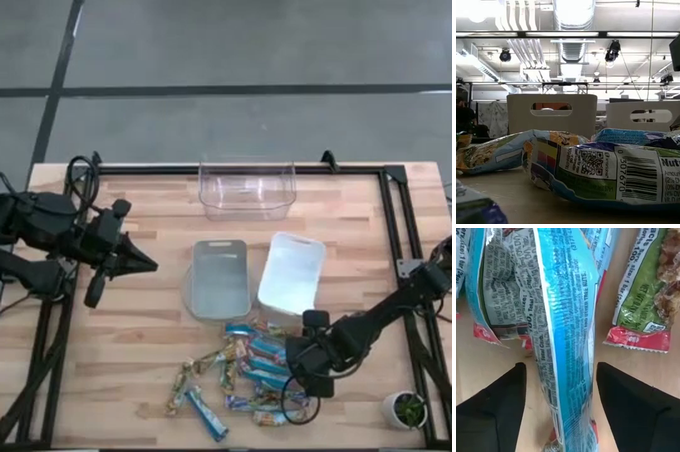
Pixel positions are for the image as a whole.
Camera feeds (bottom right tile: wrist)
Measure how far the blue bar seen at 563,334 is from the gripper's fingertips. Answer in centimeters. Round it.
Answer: 5cm
